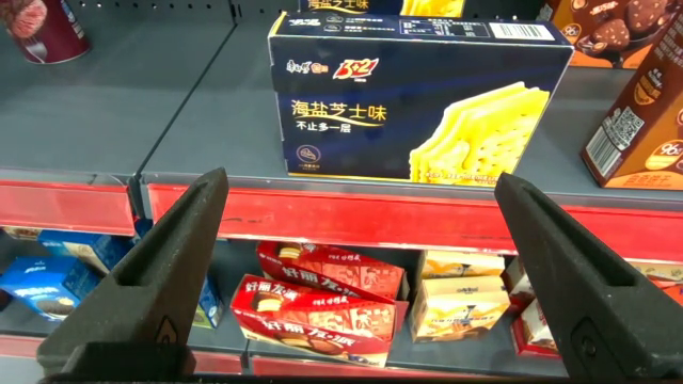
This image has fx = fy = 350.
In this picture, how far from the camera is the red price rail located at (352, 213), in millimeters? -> About 246 millimeters.
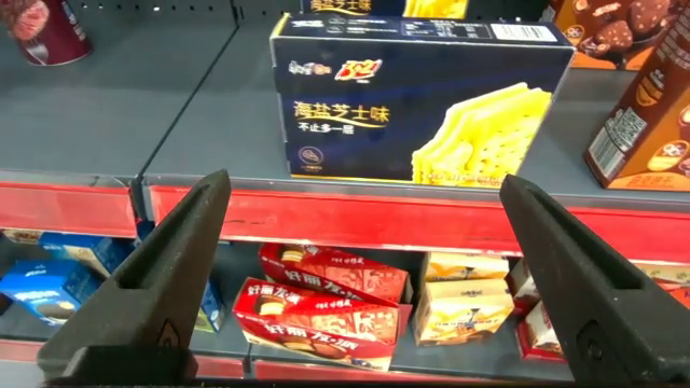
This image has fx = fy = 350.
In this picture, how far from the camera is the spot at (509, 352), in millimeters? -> About 545 millimeters.
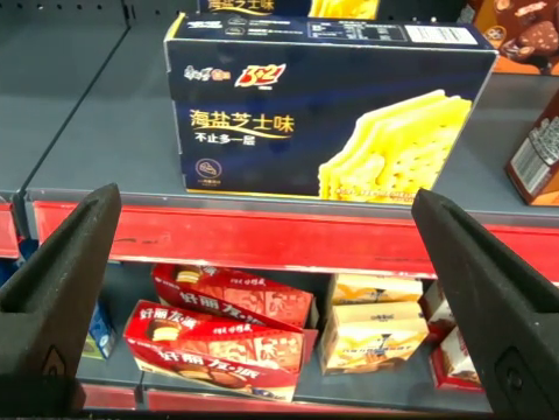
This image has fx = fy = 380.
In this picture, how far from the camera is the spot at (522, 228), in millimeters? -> About 252 millimeters.
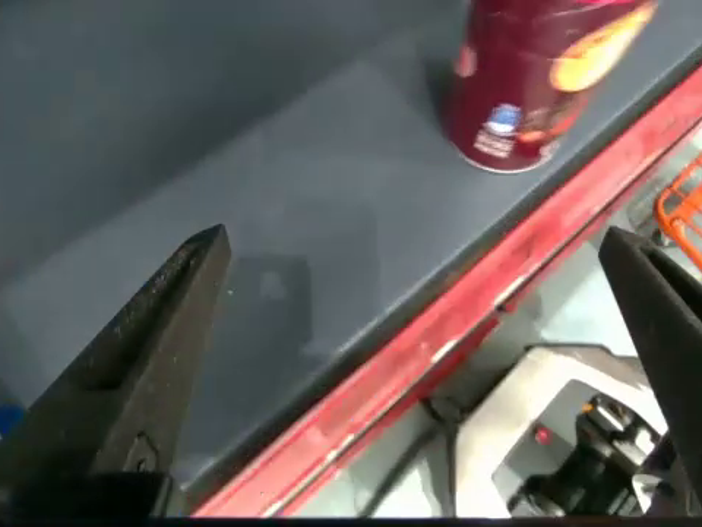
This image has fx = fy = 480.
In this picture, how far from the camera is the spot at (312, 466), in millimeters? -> About 223 millimeters.
